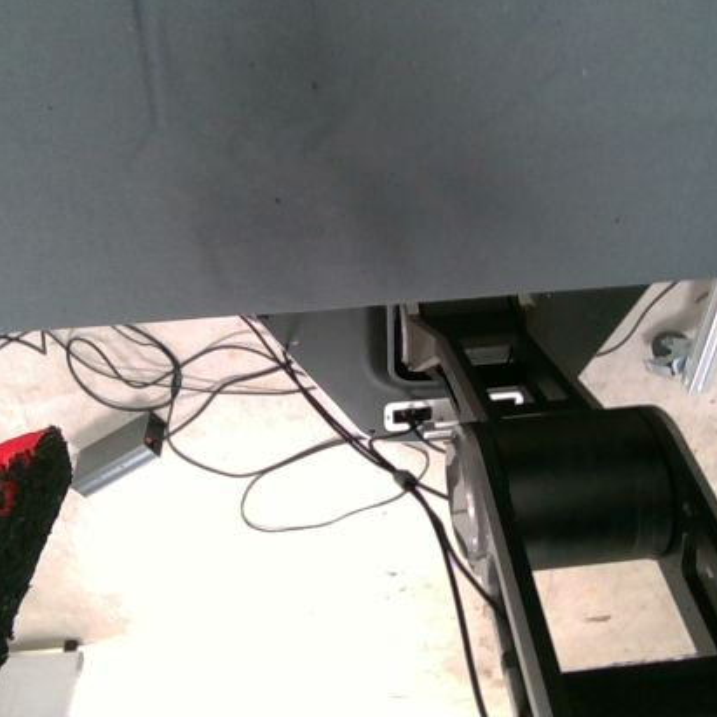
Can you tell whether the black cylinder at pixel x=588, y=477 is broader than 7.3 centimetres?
yes
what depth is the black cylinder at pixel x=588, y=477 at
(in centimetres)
50 centimetres, roughly.
